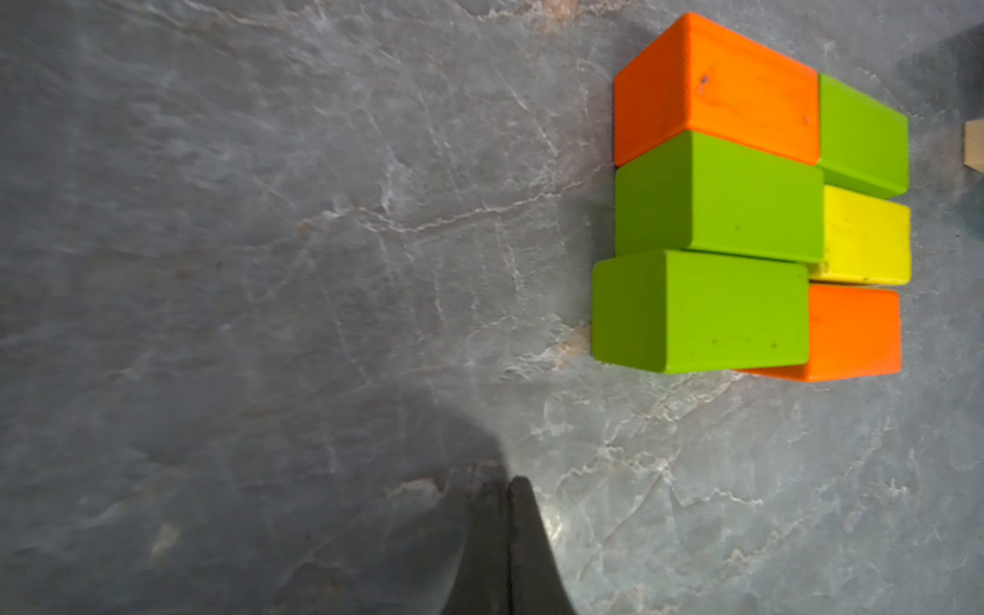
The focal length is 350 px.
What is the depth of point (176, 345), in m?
0.073
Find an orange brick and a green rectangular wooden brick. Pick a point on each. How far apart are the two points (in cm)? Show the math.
Orange brick: pixel (705, 80), depth ≈ 9.2 cm
Green rectangular wooden brick: pixel (862, 163), depth ≈ 12.1 cm
Offset in the image plane ≈ 7.3 cm
Depth offset = 12.1 - 9.2 = 2.9 cm
Total distance = √(offset in the image plane² + depth offset²) = √(7.3² + 2.9²) = 7.9 cm
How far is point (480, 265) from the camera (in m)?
0.099
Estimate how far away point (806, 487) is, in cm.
15.4
